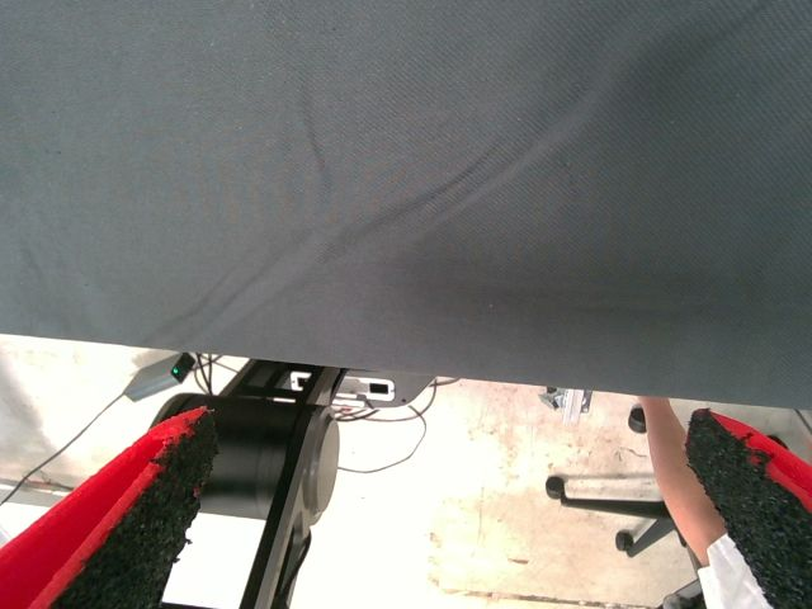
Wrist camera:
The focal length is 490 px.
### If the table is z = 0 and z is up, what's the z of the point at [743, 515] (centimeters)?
9.7 cm

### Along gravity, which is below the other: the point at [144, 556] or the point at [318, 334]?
the point at [318, 334]

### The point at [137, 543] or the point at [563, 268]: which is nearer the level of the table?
the point at [563, 268]

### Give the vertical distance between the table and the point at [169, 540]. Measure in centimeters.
11.0 cm

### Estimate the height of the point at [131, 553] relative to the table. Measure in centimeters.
11.6 cm

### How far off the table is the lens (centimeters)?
14.8 cm

